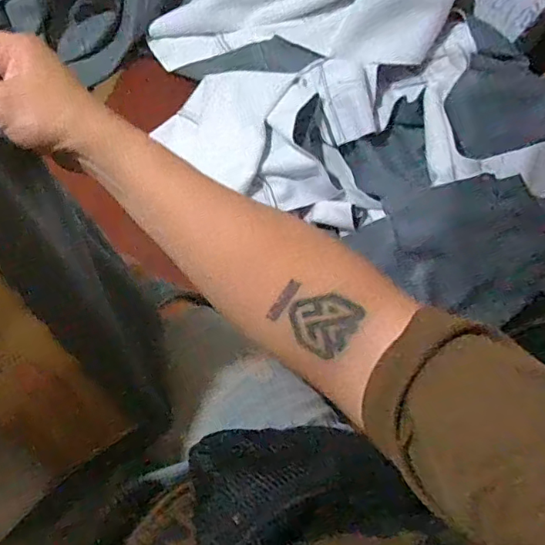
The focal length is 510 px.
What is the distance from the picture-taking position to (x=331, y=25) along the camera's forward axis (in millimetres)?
816

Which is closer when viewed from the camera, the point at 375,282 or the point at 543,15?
the point at 375,282

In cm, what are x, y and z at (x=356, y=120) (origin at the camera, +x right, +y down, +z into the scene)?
(11.9, -23.3, 81.1)

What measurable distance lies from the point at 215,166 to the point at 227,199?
521 millimetres

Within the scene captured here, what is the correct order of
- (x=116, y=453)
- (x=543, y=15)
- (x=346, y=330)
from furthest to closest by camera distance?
(x=543, y=15), (x=116, y=453), (x=346, y=330)

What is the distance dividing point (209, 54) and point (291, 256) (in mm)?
725

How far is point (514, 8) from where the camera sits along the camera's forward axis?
0.77 metres

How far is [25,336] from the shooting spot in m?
0.37

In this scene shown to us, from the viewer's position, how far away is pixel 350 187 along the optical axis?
831mm

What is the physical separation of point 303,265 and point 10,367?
0.24m

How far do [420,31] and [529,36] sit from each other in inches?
5.71

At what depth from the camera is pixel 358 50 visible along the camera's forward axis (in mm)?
803

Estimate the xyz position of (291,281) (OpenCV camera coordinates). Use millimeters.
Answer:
(9, 5, 342)

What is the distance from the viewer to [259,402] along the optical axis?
541 mm

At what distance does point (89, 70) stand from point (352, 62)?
0.50 meters

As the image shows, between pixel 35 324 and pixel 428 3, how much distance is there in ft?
2.20

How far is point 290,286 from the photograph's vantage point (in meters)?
0.34

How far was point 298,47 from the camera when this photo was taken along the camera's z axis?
2.834 feet

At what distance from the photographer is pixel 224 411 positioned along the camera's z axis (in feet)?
1.77

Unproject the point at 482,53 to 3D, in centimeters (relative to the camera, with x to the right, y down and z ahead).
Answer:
(27.4, -30.0, 75.6)

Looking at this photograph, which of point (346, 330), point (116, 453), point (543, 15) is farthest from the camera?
point (543, 15)

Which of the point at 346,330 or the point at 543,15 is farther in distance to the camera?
the point at 543,15
